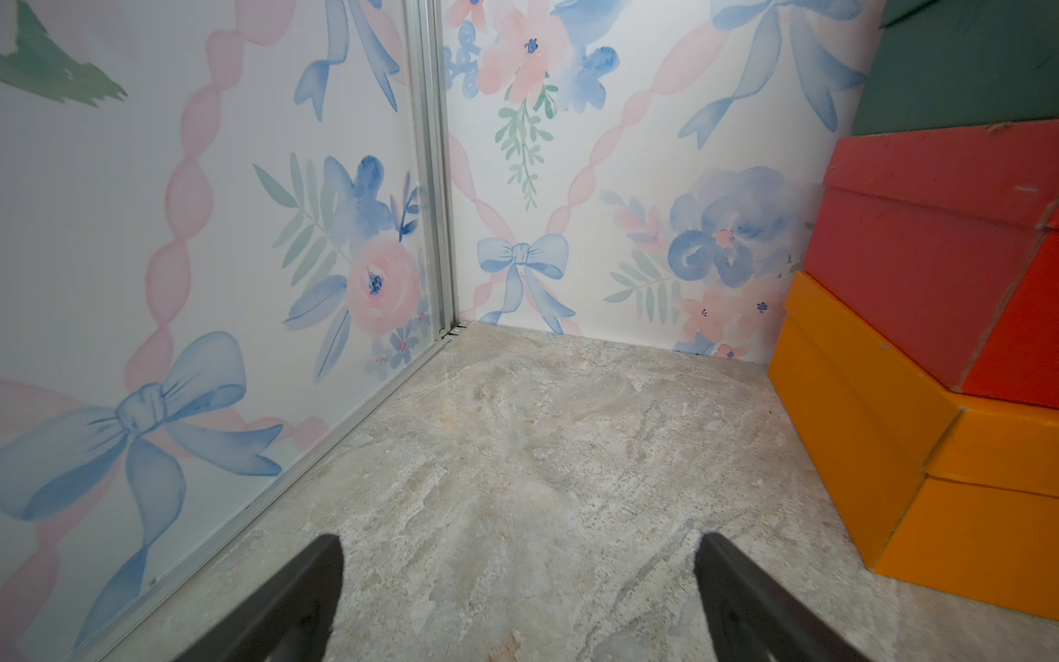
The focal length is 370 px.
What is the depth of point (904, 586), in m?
0.22
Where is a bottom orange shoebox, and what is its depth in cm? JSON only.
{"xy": [935, 465], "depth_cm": 19.3}
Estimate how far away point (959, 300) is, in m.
0.19
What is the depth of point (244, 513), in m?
0.29
